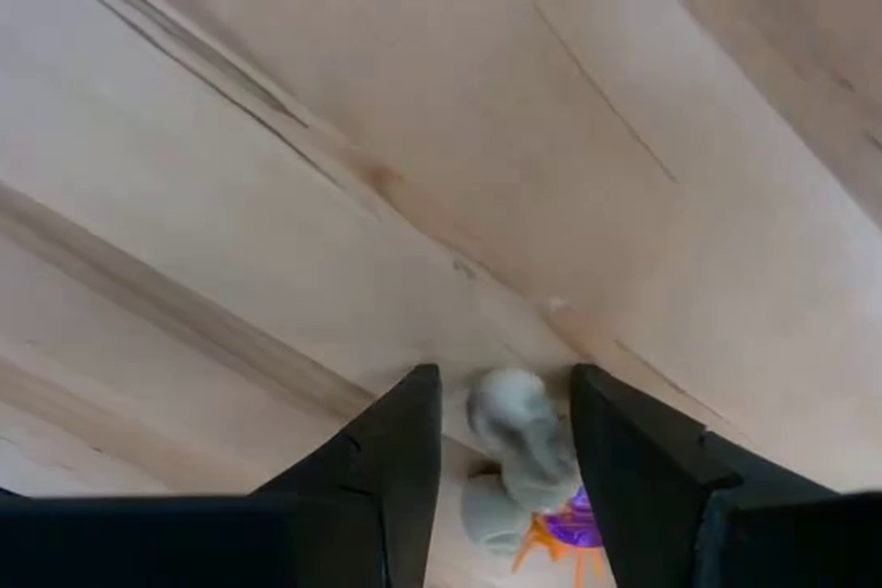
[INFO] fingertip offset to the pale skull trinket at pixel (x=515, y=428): right: 0.000 m, down: 0.008 m, back: 0.004 m
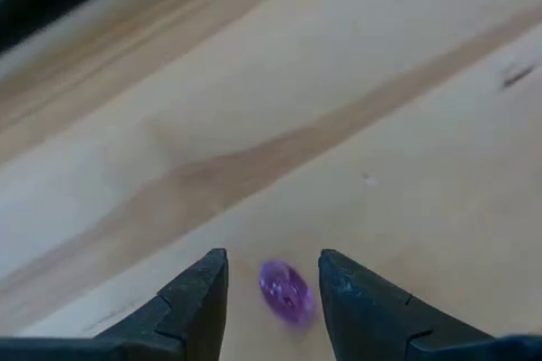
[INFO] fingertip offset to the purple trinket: right: 0.003 m, down: 0.015 m, forward: 0.009 m
